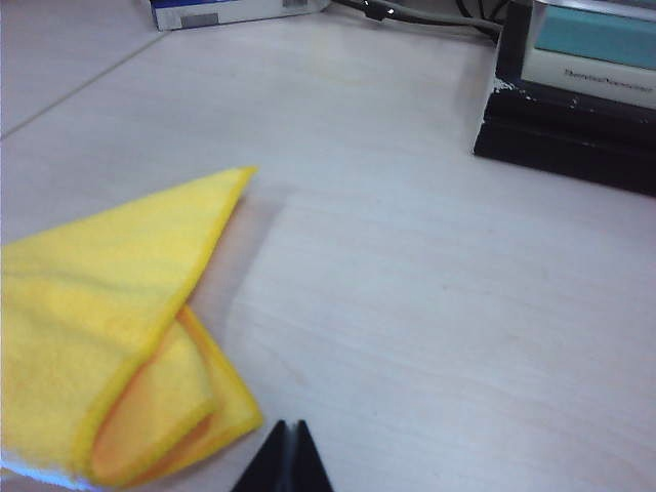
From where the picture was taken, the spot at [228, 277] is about 254 mm away.
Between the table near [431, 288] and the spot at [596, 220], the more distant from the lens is the spot at [596, 220].
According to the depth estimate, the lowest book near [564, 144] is 334 mm from the camera.
